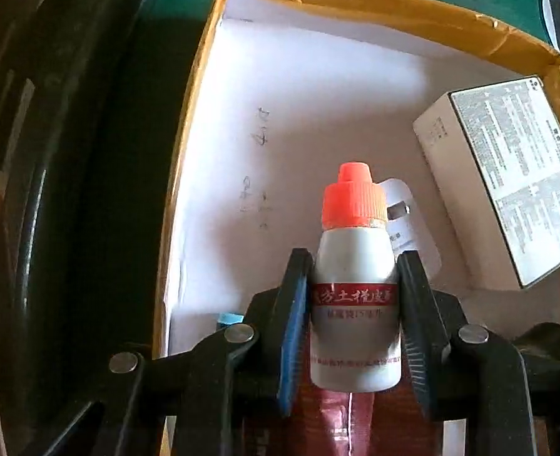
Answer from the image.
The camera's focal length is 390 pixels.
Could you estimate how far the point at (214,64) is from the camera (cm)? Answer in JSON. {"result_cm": 18}
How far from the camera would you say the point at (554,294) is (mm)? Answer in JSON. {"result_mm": 187}
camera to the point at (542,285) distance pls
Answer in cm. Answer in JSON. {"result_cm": 19}
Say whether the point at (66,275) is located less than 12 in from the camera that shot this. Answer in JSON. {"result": true}
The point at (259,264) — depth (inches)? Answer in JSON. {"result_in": 7}
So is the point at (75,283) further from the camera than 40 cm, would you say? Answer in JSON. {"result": false}
